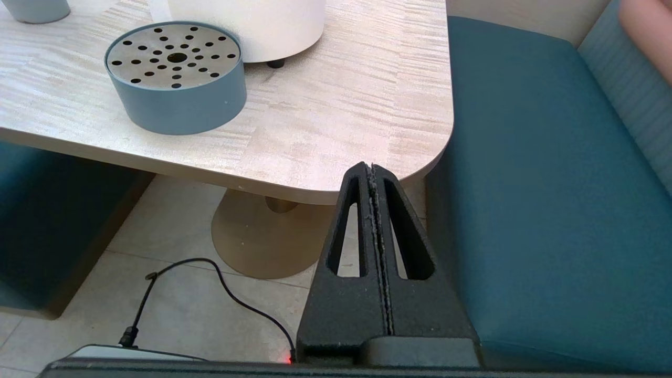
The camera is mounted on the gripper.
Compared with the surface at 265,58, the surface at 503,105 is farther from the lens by 522 mm.
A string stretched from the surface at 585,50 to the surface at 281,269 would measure 1437 mm.
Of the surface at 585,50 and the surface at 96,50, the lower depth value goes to the surface at 96,50.
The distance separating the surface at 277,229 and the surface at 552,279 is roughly 743 mm.
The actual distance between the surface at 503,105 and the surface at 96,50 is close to 893 mm.
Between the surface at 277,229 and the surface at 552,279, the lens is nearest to the surface at 552,279.
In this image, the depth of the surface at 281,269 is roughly 986 mm.
